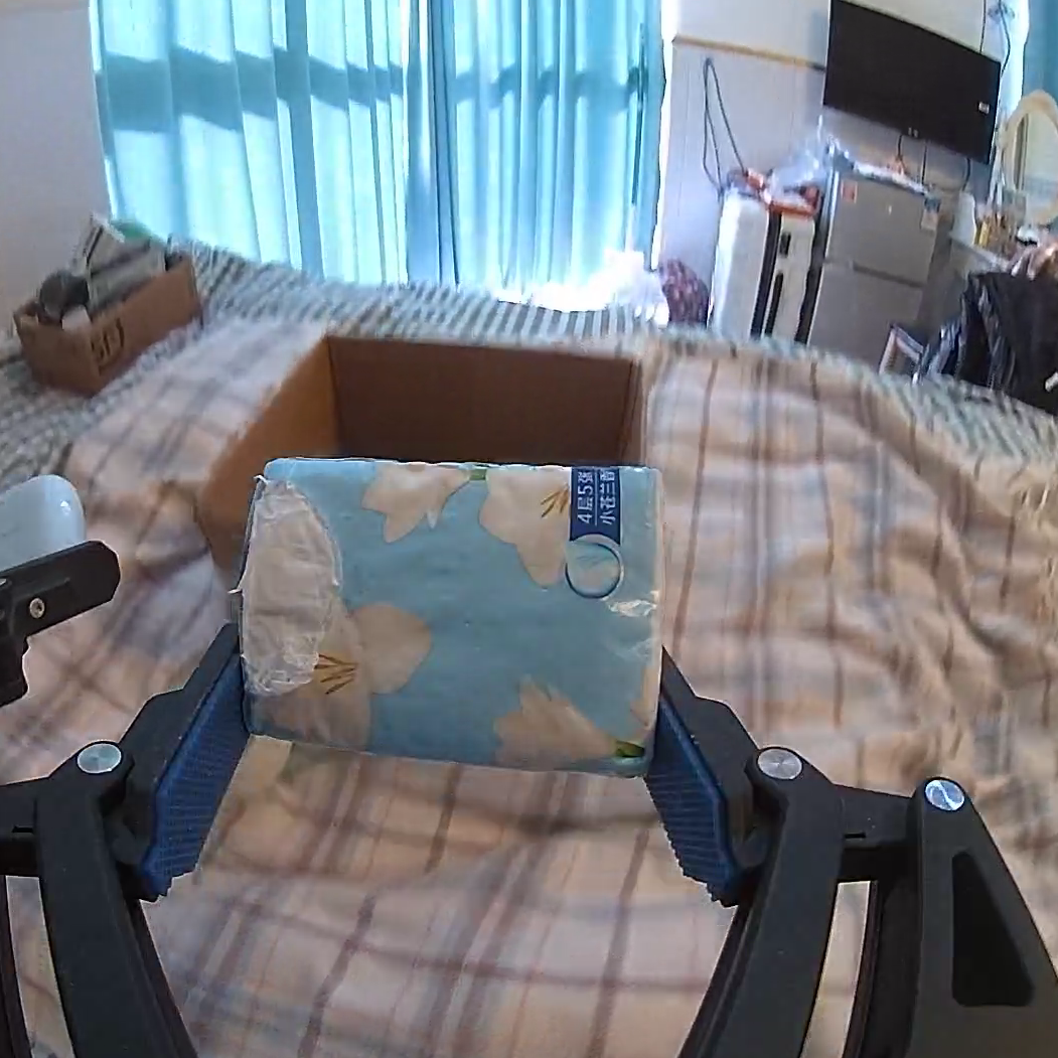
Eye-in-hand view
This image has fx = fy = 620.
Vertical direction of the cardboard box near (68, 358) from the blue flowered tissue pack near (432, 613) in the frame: up
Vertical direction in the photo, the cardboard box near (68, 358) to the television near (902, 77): up.
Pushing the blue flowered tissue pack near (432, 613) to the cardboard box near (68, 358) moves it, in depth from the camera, farther
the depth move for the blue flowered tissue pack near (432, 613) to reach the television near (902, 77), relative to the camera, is farther
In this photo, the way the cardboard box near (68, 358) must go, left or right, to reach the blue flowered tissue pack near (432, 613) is right.
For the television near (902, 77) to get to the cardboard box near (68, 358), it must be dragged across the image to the left.
